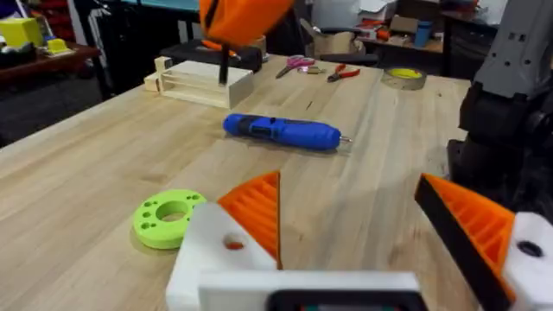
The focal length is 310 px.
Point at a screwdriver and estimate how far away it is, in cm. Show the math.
Location: (306, 134)
Endpoints: (223, 122), (351, 141)
Apparent span = sqrt((351 - 223)**2 + (141 - 122)**2) = 129 px
Actual span ~ 23.0 cm
Distance = focal length * actual span / apparent span = 310 * 23.0 / 129 = 55.3 cm
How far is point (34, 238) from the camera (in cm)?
36.6
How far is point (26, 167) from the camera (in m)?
0.484
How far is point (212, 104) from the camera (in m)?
0.686
